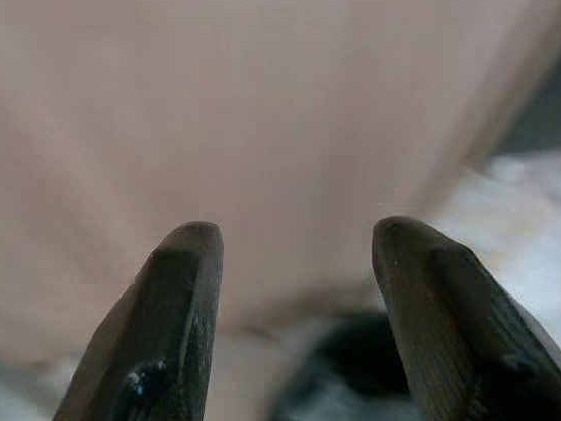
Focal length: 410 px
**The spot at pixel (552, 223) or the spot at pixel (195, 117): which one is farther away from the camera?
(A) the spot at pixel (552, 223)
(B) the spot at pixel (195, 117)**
(A)

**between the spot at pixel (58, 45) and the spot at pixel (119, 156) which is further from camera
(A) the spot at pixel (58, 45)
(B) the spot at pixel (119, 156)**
(B)

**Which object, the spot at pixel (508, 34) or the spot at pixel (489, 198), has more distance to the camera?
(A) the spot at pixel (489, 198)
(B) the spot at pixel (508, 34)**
(A)

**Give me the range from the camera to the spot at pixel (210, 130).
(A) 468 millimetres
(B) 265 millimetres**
(B)

